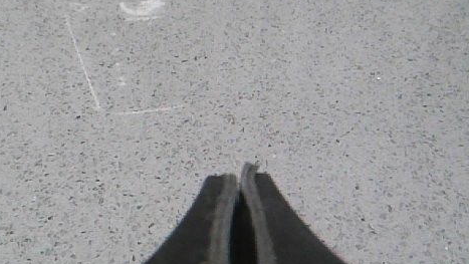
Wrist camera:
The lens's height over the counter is 0.233 m.
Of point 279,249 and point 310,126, point 310,126 is lower.
